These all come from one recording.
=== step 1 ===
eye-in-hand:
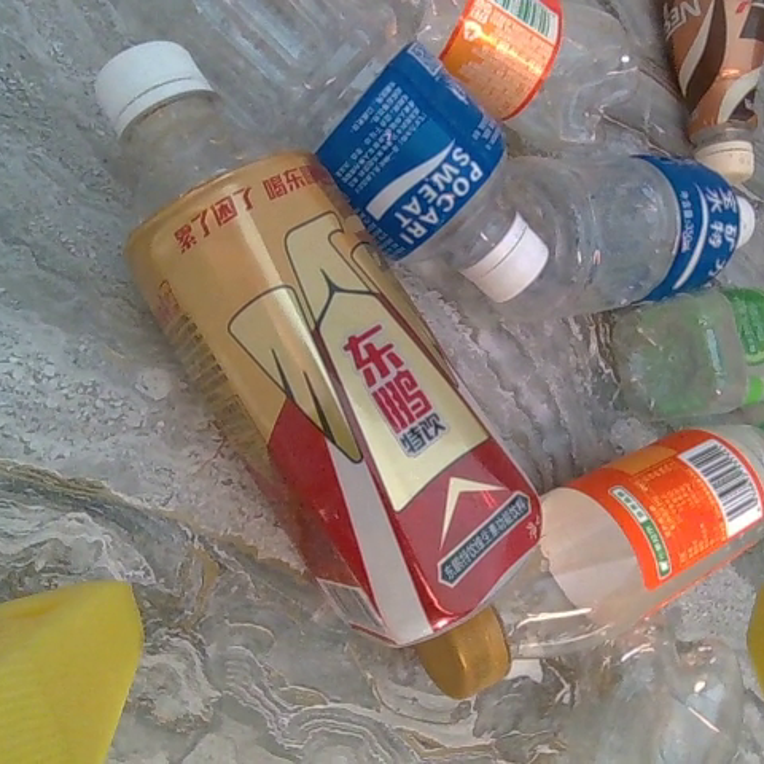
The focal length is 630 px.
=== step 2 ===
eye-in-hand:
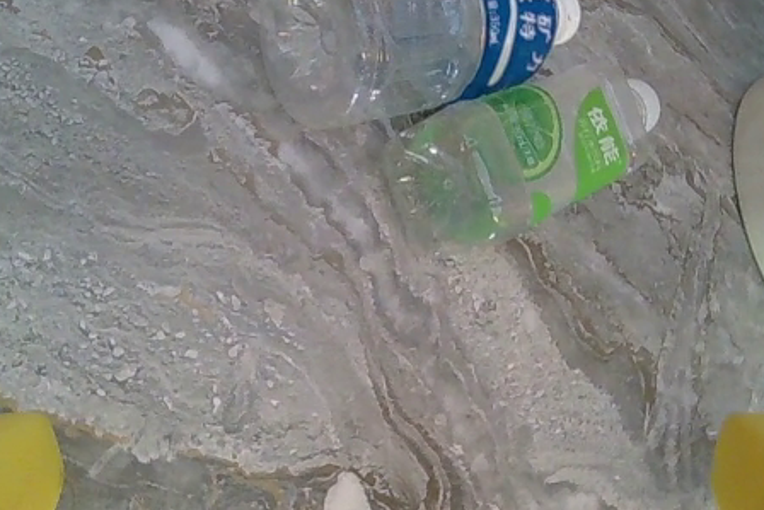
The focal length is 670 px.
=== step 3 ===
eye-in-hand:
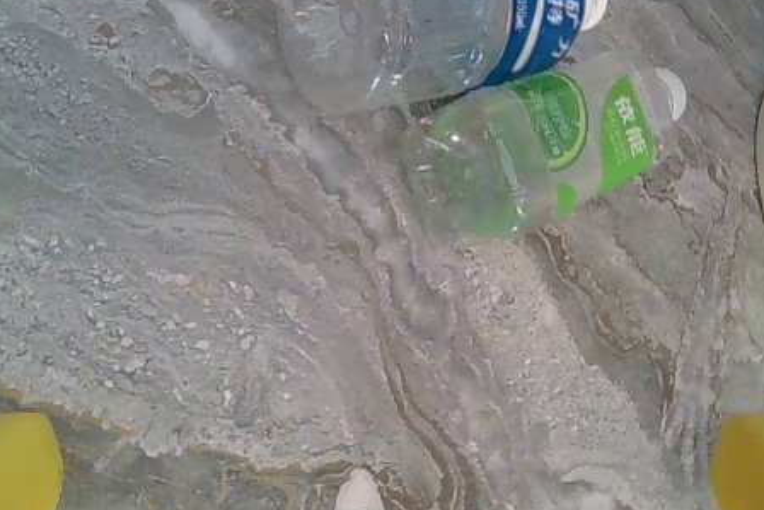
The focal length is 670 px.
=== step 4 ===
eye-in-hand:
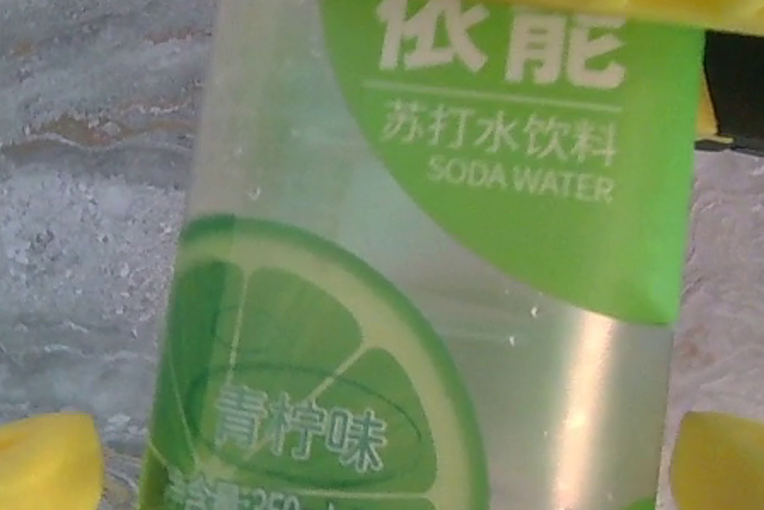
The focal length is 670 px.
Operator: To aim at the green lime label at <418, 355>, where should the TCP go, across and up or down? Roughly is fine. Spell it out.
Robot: Right zero centimetres, up three centimetres
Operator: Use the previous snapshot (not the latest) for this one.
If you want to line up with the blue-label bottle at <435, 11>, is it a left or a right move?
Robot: Right
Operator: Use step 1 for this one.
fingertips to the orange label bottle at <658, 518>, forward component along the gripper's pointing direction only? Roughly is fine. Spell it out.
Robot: Twelve centimetres
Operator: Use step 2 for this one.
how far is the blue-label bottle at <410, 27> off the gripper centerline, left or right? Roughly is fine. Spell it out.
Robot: Right one centimetre
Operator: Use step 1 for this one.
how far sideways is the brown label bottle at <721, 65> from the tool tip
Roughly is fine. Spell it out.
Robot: Right sixteen centimetres
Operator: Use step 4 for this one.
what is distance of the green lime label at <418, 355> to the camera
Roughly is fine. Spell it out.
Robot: Seven centimetres
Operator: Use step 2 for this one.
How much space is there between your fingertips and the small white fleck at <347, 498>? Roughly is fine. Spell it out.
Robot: Eighteen centimetres
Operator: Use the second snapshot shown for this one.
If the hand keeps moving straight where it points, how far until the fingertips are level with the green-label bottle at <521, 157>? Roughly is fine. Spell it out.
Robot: Eighteen centimetres
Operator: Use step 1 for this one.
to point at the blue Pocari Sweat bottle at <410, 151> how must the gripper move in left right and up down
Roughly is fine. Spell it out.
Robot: Left one centimetre, up five centimetres
